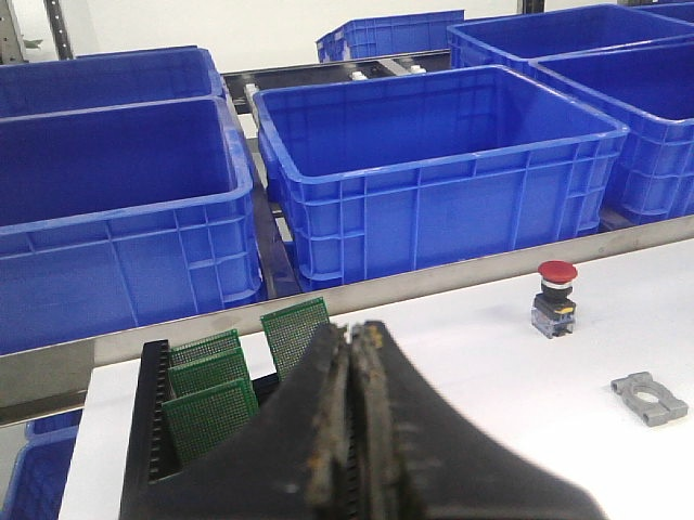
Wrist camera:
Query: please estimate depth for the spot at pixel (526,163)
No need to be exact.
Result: 630 mm
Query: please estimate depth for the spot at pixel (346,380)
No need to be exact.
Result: 105 mm
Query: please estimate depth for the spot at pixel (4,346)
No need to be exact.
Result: 561 mm
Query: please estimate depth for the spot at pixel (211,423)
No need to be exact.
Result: 400 mm
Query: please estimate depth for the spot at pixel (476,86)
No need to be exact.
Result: 898 mm
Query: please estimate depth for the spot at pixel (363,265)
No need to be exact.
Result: 643 mm
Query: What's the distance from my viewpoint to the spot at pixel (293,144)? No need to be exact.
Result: 852 mm
